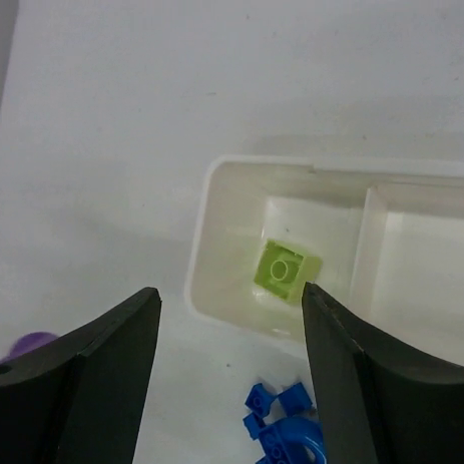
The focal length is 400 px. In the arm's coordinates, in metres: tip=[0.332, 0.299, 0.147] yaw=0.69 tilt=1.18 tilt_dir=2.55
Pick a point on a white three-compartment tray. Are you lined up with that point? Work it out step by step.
White three-compartment tray: at (206, 240)
Where the gripper would land, going straight down: (346, 306)
Offset right in the picture: about -0.065 m
Offset up in the picture: about 0.041 m
Picture right, in the arm's axes = (cos(yaw), sin(yaw)) = (cos(0.69), sin(0.69)) = (0.771, 0.637)
Picture up, in the arm's axes = (-sin(yaw), cos(yaw)) = (-0.637, 0.771)
Move = offset right * picture right + offset up * picture up = -0.065 * (0.771, 0.637) + 0.041 * (-0.637, 0.771) = (-0.076, -0.010) m
Target = tip + move = (0.332, 0.299) + (-0.076, -0.010) = (0.256, 0.289) m
Length of the move = sqrt((-0.076)^2 + (-0.010)^2) = 0.077 m
Lined up (within 0.02 m)? 0.077 >= 0.02, so no
